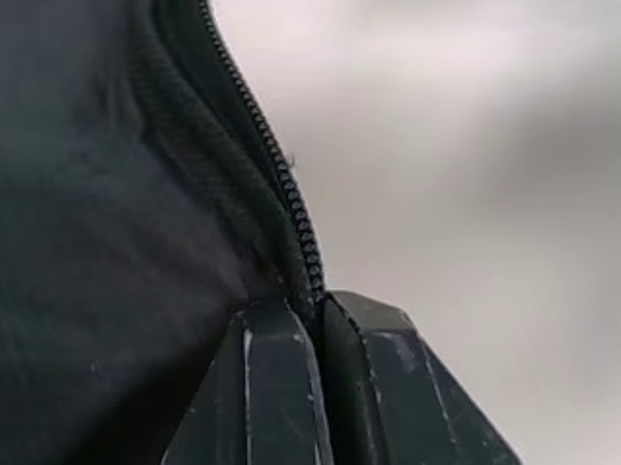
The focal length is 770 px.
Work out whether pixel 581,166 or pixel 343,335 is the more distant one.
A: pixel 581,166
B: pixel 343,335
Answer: A: pixel 581,166
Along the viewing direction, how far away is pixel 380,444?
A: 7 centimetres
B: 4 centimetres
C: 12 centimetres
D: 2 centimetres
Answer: A: 7 centimetres
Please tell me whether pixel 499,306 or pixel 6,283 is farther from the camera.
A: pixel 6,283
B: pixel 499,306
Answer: B: pixel 499,306
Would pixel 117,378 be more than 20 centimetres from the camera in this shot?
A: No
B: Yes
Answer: A: No
